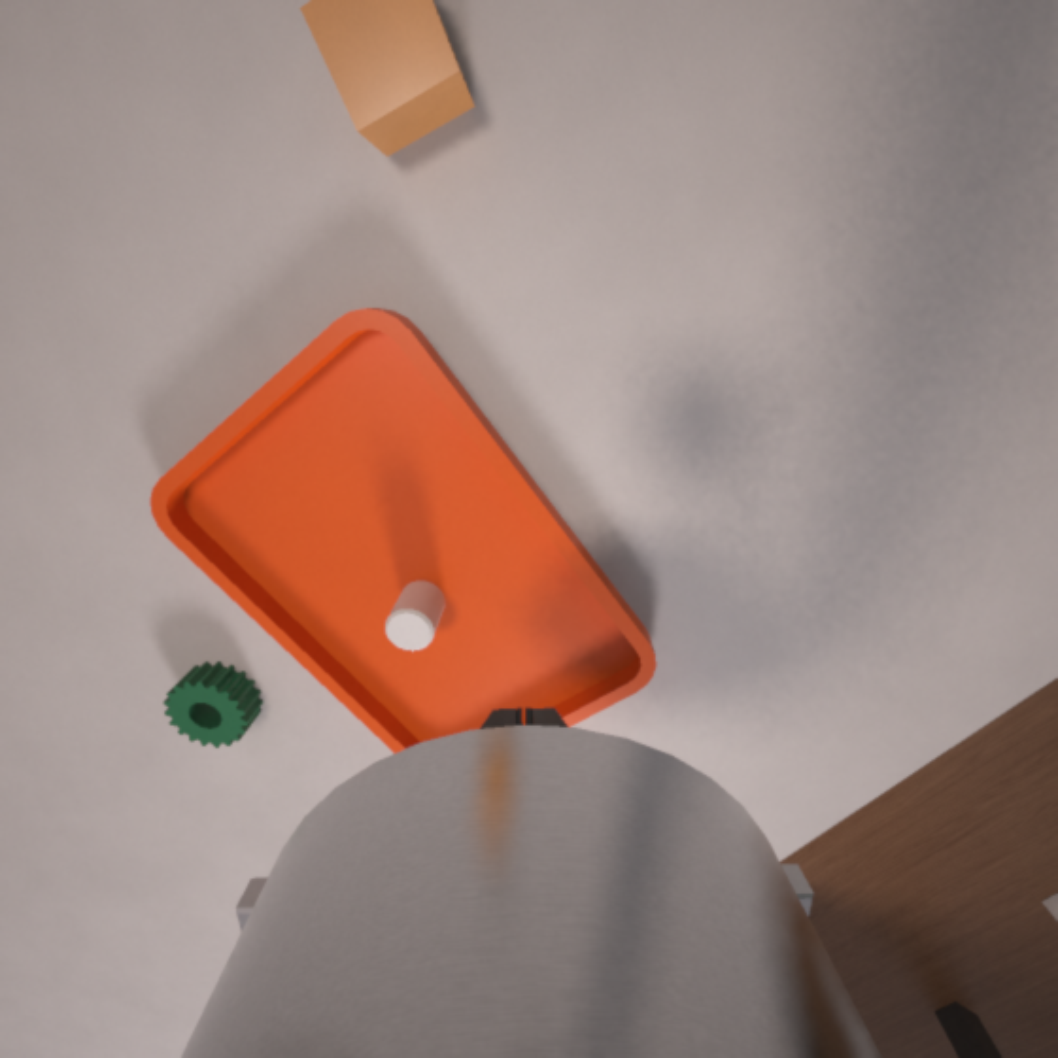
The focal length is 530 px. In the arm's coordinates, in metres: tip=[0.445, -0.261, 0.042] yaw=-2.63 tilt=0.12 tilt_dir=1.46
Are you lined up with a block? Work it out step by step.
Block: at (390, 67)
Where the gripper would land: (538, 539)
Gap right in the picture ≈ -0.041 m
Gap up in the picture ≈ 0.163 m
Picture right, in the arm's axes = (cos(yaw), sin(yaw)) = (cos(-2.63), sin(-2.63)) = (-0.872, -0.490)
Picture up, in the arm's axes = (-sin(yaw), cos(yaw)) = (0.490, -0.872)
Move = gap right · picture right + gap up · picture up = -0.041 · (-0.872, -0.490) + 0.163 · (0.490, -0.872) = (0.116, -0.122) m
Target = tip + move = (0.445, -0.261) + (0.116, -0.122) = (0.561, -0.383) m
Distance to move = √(0.116² + (-0.122)²) = 0.168 m
Lined up (within 0.02 m)? 0.168 ≥ 0.02, so no
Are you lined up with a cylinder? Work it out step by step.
Cylinder: at (416, 616)
Where the gripper would land: (538, 539)
Gap right in the picture ≈ -0.051 m
Gap up in the picture ≈ -0.024 m
Picture right, in the arm's axes = (cos(yaw), sin(yaw)) = (cos(-2.63), sin(-2.63)) = (-0.872, -0.490)
Picture up, in the arm's axes = (-sin(yaw), cos(yaw)) = (0.490, -0.872)
Move = gap right · picture right + gap up · picture up = -0.051 · (-0.872, -0.490) + (-0.024) · (0.490, -0.872) = (0.033, 0.046) m
Target = tip + move = (0.445, -0.261) + (0.033, 0.046) = (0.478, -0.215) m
Distance to move = √(0.033² + 0.046²) = 0.057 m
Lined up (within 0.02 m)? 0.057 ≥ 0.02, so no
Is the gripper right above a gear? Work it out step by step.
Gear: at (218, 692)
Where the gripper would land: (538, 539)
Gap right in the picture ≈ -0.162 m
Gap up in the picture ≈ -0.080 m
Picture right, in the arm's axes = (cos(yaw), sin(yaw)) = (cos(-2.63), sin(-2.63)) = (-0.872, -0.490)
Picture up, in the arm's axes = (-sin(yaw), cos(yaw)) = (0.490, -0.872)
Move = gap right · picture right + gap up · picture up = -0.162 · (-0.872, -0.490) + (-0.080) · (0.490, -0.872) = (0.102, 0.149) m
Target = tip + move = (0.445, -0.261) + (0.102, 0.149) = (0.547, -0.112) m
Distance to move = √(0.102² + 0.149²) = 0.181 m
Lined up (within 0.02 m)? 0.181 ≥ 0.02, so no
